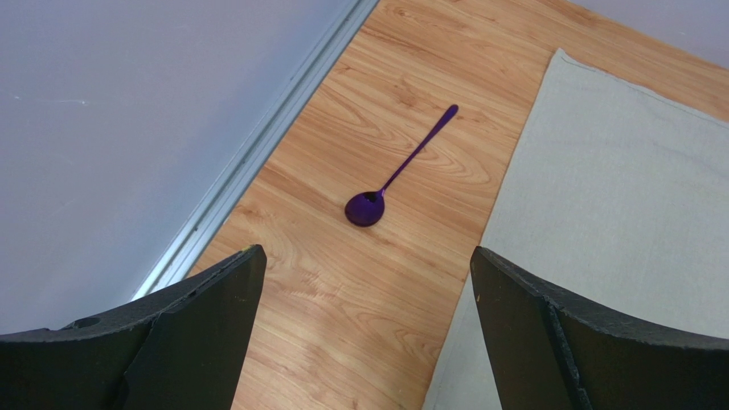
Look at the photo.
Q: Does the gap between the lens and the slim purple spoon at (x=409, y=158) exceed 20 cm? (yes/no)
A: Yes.
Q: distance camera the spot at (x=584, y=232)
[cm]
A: Around 43.0 cm.
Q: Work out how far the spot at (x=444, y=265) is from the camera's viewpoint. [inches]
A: Around 16.1 in.
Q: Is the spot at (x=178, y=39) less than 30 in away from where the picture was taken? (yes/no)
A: Yes.
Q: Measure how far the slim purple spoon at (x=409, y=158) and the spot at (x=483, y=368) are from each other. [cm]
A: Around 24.4 cm.
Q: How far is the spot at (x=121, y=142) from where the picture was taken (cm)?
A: Around 31.0 cm.
